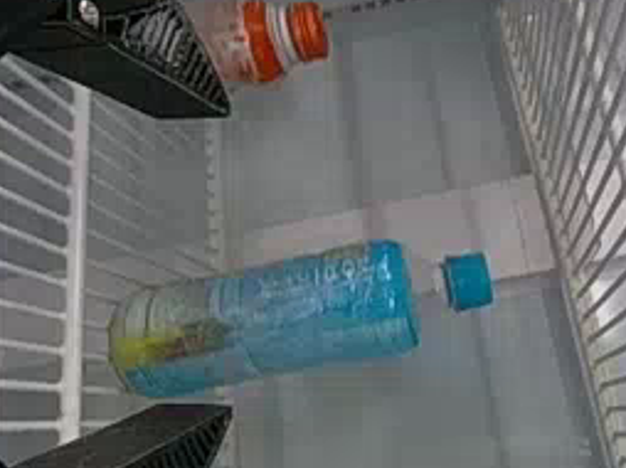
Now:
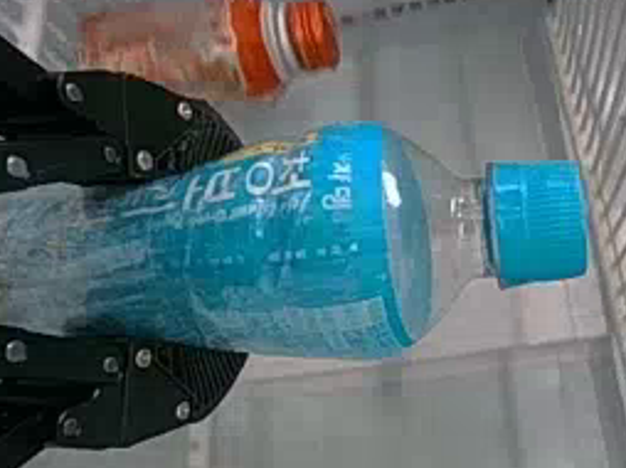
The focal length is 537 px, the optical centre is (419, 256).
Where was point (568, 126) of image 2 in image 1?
[517, 98]
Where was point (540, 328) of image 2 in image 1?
[501, 266]
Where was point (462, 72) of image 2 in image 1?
[428, 57]
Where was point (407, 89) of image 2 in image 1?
[382, 73]
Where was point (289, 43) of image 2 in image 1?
[289, 38]
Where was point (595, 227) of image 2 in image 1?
[541, 182]
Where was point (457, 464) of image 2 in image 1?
[437, 378]
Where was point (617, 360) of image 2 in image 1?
[562, 288]
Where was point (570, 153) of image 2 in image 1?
[521, 123]
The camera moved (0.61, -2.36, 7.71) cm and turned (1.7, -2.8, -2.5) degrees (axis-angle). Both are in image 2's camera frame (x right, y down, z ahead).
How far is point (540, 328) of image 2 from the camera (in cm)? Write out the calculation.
In image 1: (501, 266)
Lens distortion: small
Without the rotation = (501, 266) rotated by (-1.7, 2.8, 2.5) degrees = (527, 286)
Parallax in y = 286 − 328 = -42 px
Pixels from centre = 286 − 256 = 30 px
Depth = (focal length × move down − pixels from centre × move ahead) / parallax = (537 × (-2.36) − 30 × 7.71) / (-42) = (-1267.32 − 231.3) / (-42) = -1498.62 / (-42) = 35.7 cm
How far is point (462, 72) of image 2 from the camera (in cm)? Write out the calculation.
In image 1: (428, 57)
Lens distortion: small
Without the rotation = (428, 57) rotated by (-1.7, 2.8, 2.5) degrees = (462, 76)
Parallax in y = 76 − 72 = 4 px, too small to triangulate
Estimated depth ≈ 42.9 cm
